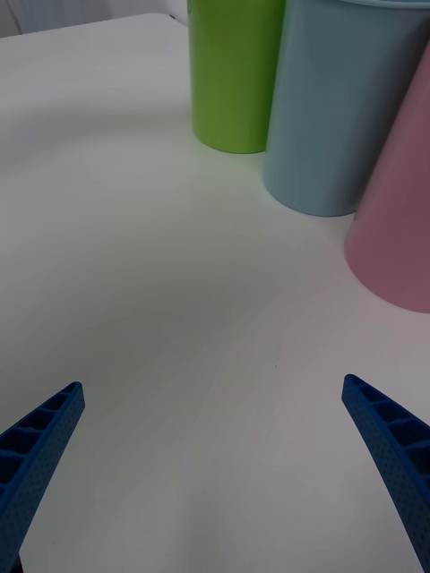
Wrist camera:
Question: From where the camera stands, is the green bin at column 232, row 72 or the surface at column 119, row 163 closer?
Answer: the green bin at column 232, row 72

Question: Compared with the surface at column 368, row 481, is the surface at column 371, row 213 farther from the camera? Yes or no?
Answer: yes

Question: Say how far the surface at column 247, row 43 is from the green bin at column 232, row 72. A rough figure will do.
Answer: 38 millimetres

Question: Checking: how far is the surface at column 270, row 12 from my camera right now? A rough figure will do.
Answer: 371 millimetres

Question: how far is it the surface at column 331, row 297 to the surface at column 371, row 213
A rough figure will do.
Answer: 92 millimetres

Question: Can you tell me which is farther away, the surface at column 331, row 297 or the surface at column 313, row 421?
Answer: the surface at column 331, row 297

